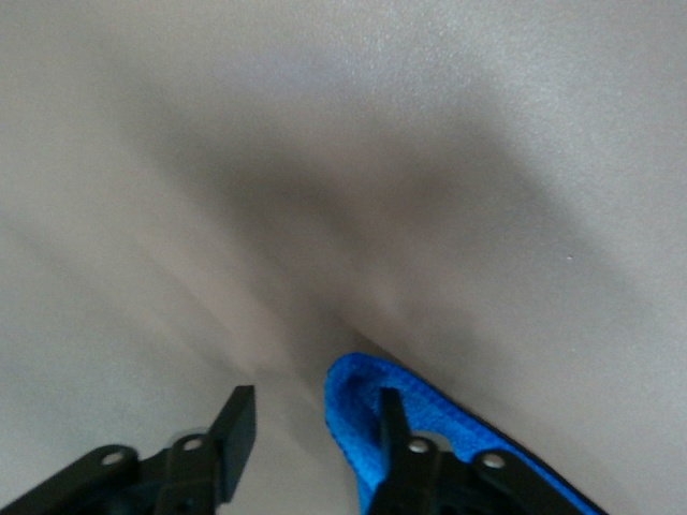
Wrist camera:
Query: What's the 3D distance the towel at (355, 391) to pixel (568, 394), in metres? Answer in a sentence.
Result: A straight line from the towel at (355, 391) to pixel (568, 394) would be 0.077 m long.
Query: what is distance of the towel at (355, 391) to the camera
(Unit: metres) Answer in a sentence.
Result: Seen from the camera, the towel at (355, 391) lies at a depth of 0.147 m.
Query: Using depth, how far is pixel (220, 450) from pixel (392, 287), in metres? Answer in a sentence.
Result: Between pixel (220, 450) and pixel (392, 287), the distance is 0.074 m.
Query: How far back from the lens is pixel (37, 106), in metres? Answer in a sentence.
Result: As far as I can tell, pixel (37, 106) is 0.143 m from the camera.
